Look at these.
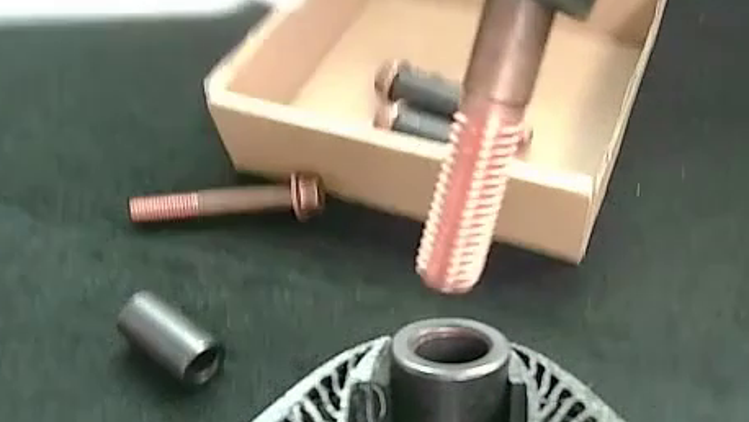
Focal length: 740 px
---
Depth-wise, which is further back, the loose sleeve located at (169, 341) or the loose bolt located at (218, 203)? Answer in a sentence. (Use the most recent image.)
It would be the loose bolt.
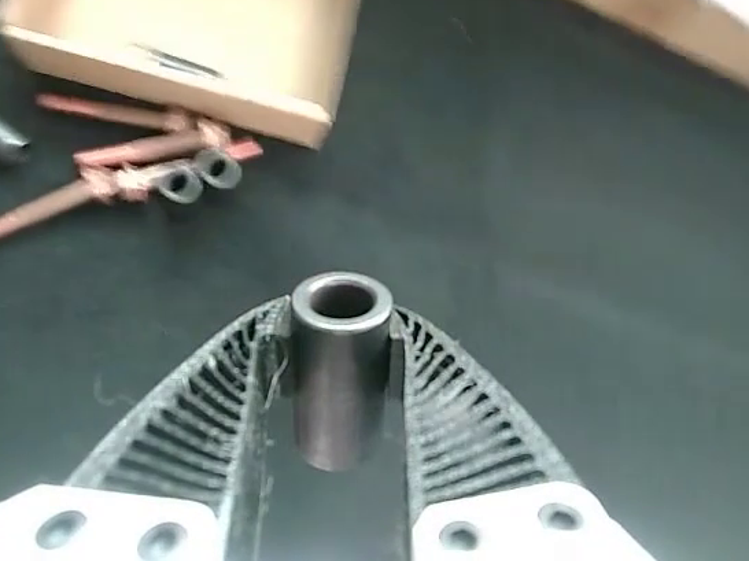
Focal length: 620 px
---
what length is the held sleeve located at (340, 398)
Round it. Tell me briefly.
Approximately 4 centimeters.
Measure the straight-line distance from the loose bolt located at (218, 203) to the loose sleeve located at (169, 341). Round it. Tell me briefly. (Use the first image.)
Just about 7 centimeters.
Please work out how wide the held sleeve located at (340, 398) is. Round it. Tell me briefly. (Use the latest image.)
Roughly 2 centimeters.
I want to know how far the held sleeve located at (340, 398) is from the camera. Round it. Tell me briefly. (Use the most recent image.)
12 centimeters or so.
